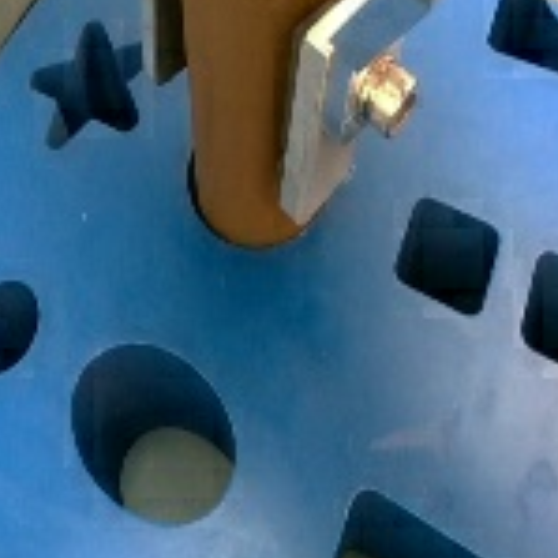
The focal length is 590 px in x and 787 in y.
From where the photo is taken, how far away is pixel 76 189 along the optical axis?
0.578 feet

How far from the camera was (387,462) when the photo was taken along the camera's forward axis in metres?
0.151

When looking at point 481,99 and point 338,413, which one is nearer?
point 338,413

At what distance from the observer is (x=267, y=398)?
0.156m

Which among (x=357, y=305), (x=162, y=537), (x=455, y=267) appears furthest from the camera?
(x=455, y=267)

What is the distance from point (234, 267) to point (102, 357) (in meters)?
0.042

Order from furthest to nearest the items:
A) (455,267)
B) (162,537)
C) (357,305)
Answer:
(455,267) → (357,305) → (162,537)

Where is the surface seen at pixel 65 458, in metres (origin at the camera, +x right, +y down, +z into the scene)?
(-0.055, 0.035, 0.148)

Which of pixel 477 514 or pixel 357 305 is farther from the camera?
pixel 357 305

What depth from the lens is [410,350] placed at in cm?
16.4

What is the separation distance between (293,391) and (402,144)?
66 mm

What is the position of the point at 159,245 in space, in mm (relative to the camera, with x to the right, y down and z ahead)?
(-35, -7, 169)

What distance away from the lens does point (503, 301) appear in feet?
0.557

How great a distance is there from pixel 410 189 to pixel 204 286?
0.064 m

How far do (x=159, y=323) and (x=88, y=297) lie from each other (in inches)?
0.87

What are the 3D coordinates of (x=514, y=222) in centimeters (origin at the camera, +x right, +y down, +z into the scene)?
(6.6, -1.2, 17.6)

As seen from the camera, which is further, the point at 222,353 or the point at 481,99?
the point at 481,99

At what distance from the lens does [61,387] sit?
15.4 centimetres

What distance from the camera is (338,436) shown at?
0.153 meters

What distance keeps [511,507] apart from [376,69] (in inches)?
3.26

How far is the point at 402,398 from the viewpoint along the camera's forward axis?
159 millimetres

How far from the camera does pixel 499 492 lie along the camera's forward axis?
14.7cm
